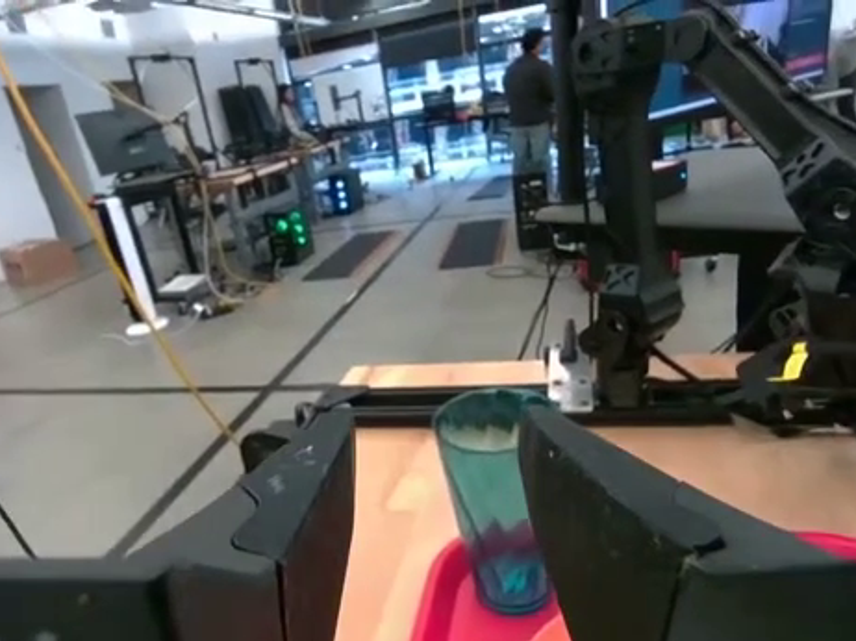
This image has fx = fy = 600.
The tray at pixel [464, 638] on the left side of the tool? No.
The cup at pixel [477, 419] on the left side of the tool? No.
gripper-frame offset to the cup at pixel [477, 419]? Right 6.2 cm, down 16.6 cm and forward 32.7 cm.
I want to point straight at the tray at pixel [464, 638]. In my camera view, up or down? Down.
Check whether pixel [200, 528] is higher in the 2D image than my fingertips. No.
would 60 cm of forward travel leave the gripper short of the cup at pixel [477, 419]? No.
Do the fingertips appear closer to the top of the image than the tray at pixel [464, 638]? Yes.
